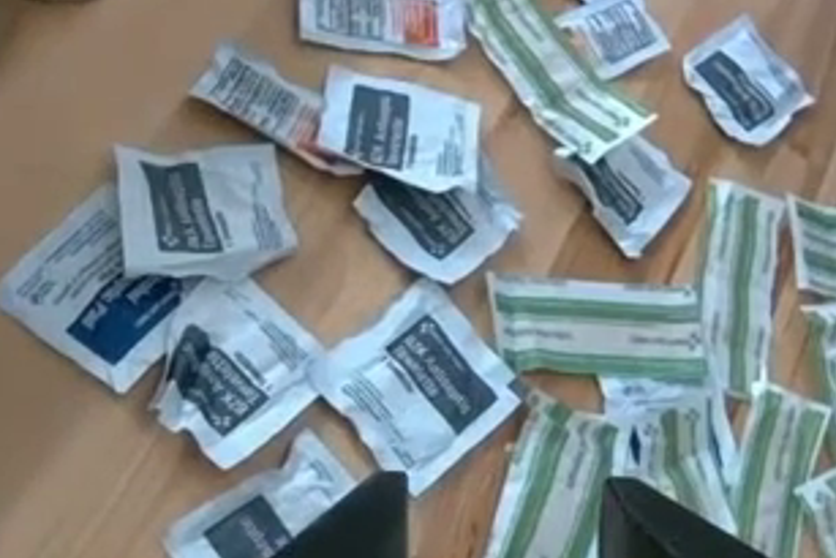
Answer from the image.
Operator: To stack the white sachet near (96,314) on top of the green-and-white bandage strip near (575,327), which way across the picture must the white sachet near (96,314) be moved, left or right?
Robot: Right.
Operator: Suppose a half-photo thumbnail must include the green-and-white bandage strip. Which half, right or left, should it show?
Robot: Right.
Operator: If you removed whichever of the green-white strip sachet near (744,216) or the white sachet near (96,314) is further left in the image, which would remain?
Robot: The green-white strip sachet.
